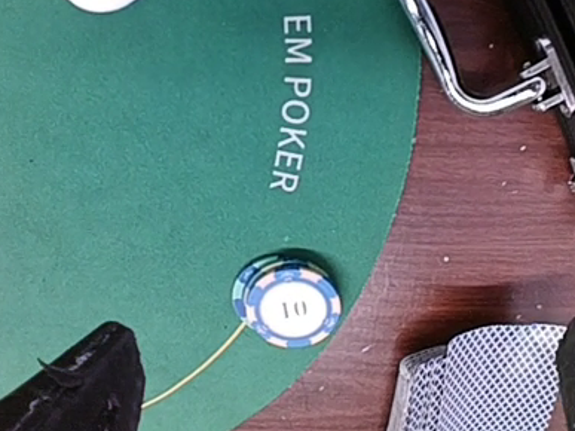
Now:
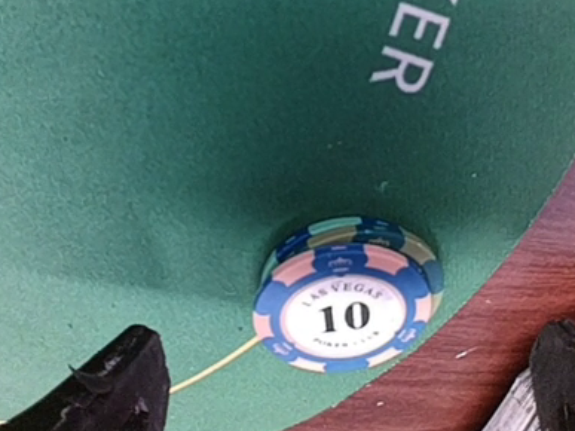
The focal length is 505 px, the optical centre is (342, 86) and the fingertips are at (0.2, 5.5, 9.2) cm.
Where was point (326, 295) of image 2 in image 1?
[282, 295]
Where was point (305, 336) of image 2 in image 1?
[274, 321]
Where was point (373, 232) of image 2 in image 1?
[293, 262]
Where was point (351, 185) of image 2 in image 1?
[270, 239]
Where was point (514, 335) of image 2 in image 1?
[397, 335]
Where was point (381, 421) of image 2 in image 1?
[326, 404]
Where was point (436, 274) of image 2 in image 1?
[336, 284]
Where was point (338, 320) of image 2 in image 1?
[290, 311]
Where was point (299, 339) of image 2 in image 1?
[270, 323]
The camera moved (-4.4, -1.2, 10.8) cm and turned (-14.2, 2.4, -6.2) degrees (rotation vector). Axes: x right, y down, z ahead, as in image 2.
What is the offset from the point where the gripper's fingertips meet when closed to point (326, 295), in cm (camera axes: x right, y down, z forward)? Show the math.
In image 1: (282, 295)
Lens distortion: too large to triangulate
Depth by eye ≈ 9.9 cm
Right of the camera ≈ -0.3 cm
Down from the camera ≈ 4.4 cm
From the fingertips = (right, down, depth) - fingertips = (-0.3, 4.4, 9.9) - (0.2, 5.5, 9.2) = (-0.5, -1.1, 0.7) cm
Would the fingertips close on that exact spot? maybe
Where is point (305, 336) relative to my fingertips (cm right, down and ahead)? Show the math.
In image 1: (274, 321)
Lens distortion: large, but it mostly cancels out here
Without the rotation = (274, 321) rotated by (14.2, -2.4, 6.2) degrees = (241, 174)
Parallax in y = 174 - 336 = -162 px
Pixels from centre = 174 - 86 = 88 px
Depth = (focal length · move down - pixels from centre · move ahead) / parallax = (505 · (-1.2) - 88 · 10.8) / (-162) = (-606 - 950.4) / (-162) = -1556.4 / (-162) = 9.6 cm
Right of the camera ≈ -0.8 cm
Down from the camera ≈ 5.2 cm
From the fingertips = (right, down, depth) - fingertips = (-0.8, 5.2, 9.6) - (0.2, 5.5, 9.2) = (-1.0, -0.3, 0.4) cm
Would the fingertips close on that exact spot? yes
